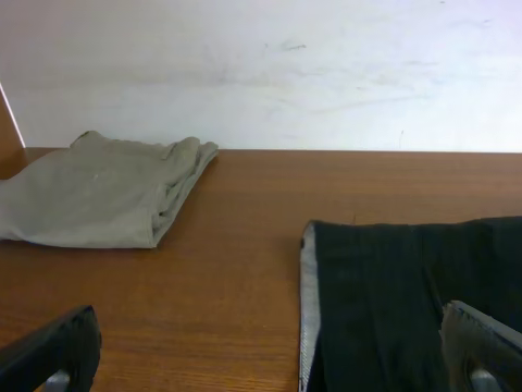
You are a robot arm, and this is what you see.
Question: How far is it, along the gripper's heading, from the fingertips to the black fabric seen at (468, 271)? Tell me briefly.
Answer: 0.210 m or so.

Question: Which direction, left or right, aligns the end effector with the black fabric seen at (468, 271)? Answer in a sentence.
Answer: The answer is right.

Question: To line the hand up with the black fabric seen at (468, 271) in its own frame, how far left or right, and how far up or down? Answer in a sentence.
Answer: It's 0.193 m right and 0.147 m down.

